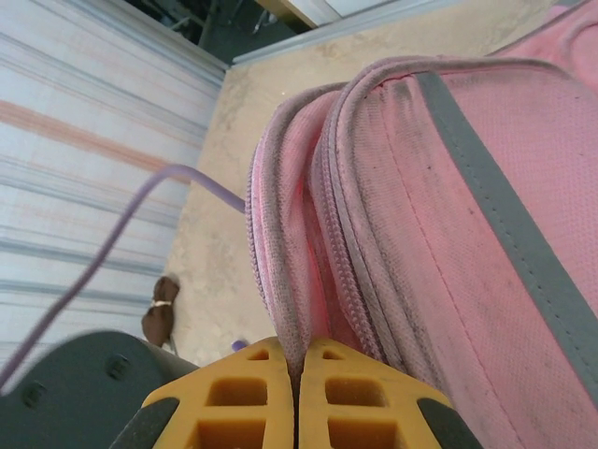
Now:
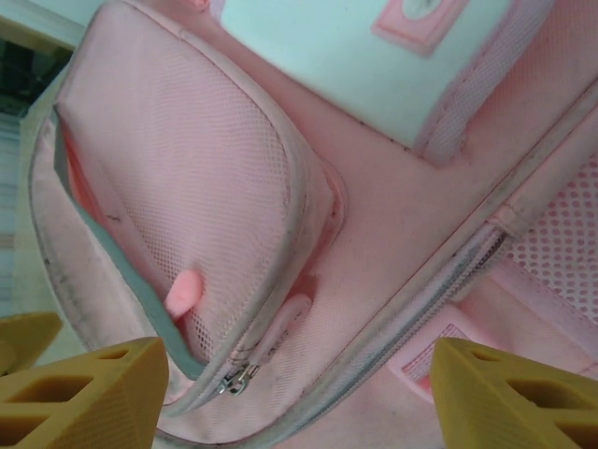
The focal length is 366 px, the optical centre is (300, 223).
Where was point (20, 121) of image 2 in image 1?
[225, 67]
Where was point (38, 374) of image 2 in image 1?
on the gripper
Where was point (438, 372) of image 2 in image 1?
on the gripper
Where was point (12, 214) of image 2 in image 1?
[196, 155]
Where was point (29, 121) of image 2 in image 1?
[240, 76]
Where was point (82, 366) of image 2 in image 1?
on the gripper
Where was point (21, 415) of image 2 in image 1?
on the gripper
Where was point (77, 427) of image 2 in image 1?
on the gripper
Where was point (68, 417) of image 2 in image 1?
on the gripper
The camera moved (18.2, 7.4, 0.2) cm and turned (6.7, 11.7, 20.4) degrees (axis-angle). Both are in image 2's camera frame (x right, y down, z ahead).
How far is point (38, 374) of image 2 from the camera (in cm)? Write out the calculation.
In image 1: it moves with the camera, so can't triangulate
Depth by eye: about 7.2 cm
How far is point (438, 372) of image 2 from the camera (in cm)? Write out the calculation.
In image 1: it moves with the camera, so can't triangulate
Depth by eye: about 9.1 cm
